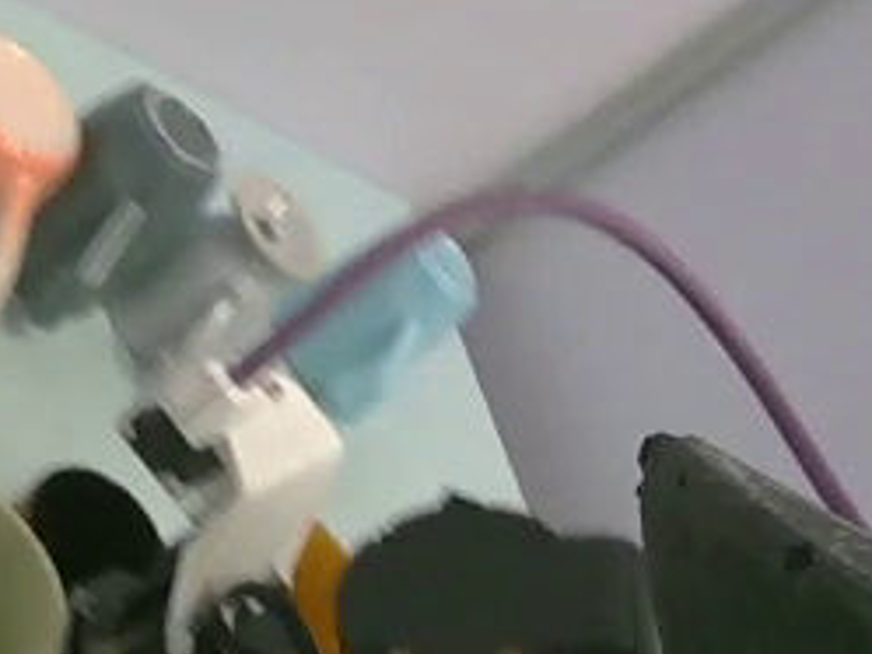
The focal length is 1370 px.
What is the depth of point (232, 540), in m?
0.359
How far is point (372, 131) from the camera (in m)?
1.059
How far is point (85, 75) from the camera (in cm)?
86.6
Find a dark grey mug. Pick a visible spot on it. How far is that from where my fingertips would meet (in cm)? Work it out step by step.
Where the fingertips would meet: at (235, 463), depth: about 14.9 cm
Dark grey mug: at (127, 204), depth: about 65.6 cm
Ahead = object depth - fingertip depth = 65.6 - 14.9 = 50.7 cm
Right of the fingertips: about -5.8 cm
Down from the fingertips: about -6.4 cm
Distance = sqrt(ahead^2 + right^2 + down^2) = sqrt(50.7^2 + (-5.8)^2 + (-6.4)^2) = 51.4 cm
